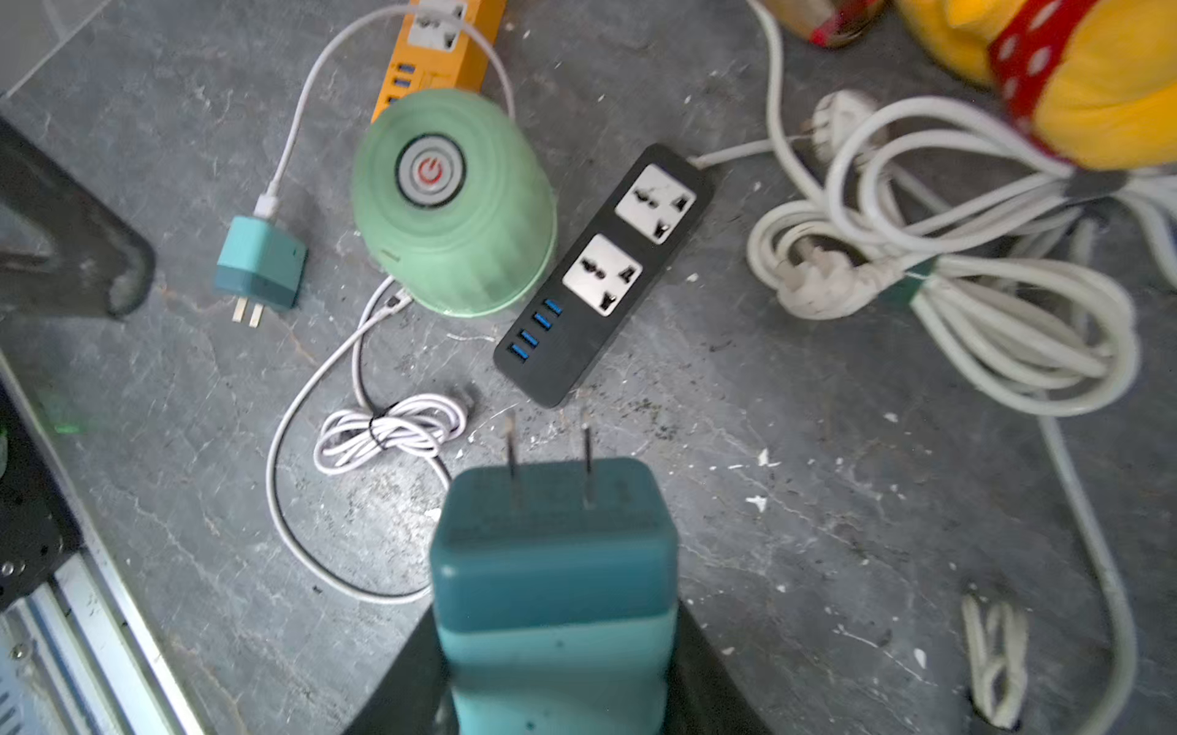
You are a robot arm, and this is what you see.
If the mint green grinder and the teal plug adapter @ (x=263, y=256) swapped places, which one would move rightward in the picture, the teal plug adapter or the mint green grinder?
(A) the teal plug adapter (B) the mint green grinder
A
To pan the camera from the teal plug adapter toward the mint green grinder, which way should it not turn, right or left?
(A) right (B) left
B
